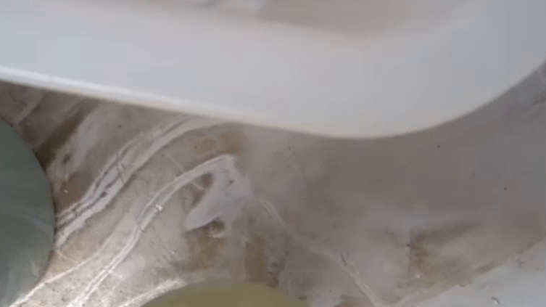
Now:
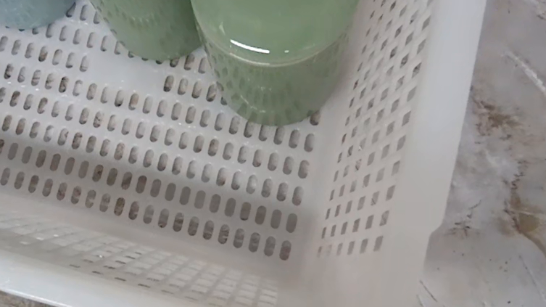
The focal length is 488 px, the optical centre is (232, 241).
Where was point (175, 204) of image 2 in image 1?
out of view
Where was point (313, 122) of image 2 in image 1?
out of view
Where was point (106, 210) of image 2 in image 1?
out of view
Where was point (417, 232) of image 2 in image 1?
out of view
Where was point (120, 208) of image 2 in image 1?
out of view
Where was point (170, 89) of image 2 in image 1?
out of view
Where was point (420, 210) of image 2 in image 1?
out of view
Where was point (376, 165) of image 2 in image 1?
out of view
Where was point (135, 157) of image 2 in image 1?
out of view
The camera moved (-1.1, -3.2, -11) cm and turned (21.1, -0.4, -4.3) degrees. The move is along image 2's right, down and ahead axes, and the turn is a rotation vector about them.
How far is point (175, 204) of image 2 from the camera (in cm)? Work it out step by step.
Same point in image 1: out of view, so can't triangulate
Estimated depth ~ 29.7 cm
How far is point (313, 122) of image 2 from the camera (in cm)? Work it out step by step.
Same point in image 1: out of view, so can't triangulate
Estimated depth ~ 30.2 cm
